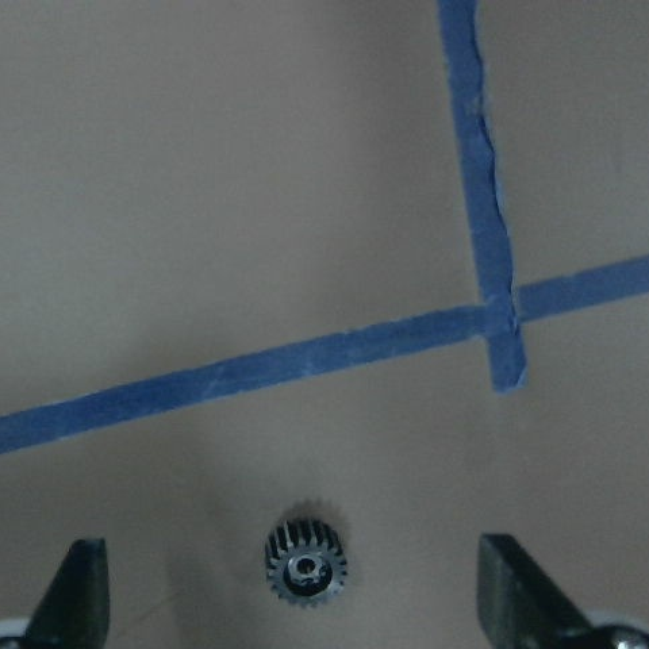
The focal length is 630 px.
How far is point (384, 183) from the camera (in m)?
0.16
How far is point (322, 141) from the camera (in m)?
0.15
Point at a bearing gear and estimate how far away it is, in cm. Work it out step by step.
Position in the image: (307, 567)
Opposite edges: (304, 519), (308, 604)
Span in the image = √((308 − 304)² + (604 − 519)²) = 85 px
True span ≈ 2.4 cm
Distance from the camera = focal length × true span / span in the image = 630 × 2.4 / 85 = 17.8 cm
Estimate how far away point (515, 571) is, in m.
0.13
